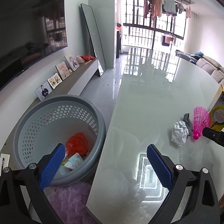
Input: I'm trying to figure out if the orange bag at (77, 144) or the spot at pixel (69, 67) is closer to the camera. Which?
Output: orange bag at (77, 144)
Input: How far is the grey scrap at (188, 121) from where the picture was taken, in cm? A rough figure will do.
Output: 20
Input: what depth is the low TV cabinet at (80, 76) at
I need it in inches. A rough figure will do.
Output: 44
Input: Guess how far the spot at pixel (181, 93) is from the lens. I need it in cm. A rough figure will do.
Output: 31
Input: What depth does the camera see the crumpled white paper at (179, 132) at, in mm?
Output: 165
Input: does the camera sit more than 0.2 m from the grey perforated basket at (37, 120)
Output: yep
